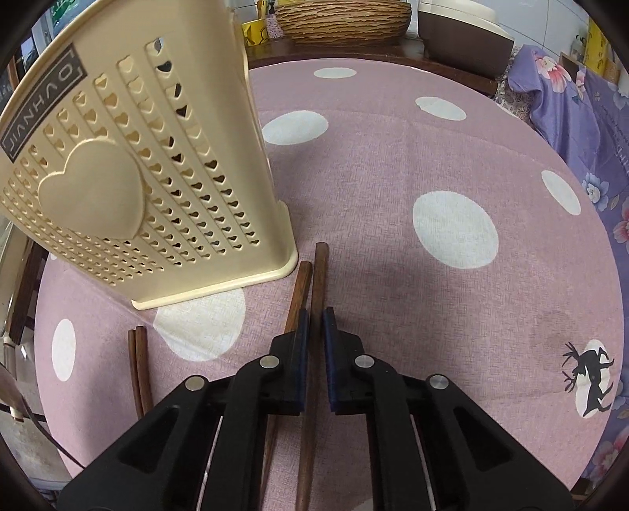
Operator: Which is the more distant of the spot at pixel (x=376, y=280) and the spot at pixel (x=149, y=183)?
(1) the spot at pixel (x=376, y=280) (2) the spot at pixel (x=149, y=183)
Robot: (1)
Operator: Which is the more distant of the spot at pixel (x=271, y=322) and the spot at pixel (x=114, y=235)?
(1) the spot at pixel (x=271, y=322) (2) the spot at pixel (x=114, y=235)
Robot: (1)
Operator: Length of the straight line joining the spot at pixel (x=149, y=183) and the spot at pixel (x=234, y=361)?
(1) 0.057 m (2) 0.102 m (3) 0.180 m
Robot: (2)
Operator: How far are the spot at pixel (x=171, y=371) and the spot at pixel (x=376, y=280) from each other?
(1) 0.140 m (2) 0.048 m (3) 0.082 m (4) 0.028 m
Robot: (1)
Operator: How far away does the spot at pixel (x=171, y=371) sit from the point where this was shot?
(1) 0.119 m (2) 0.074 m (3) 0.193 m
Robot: (1)
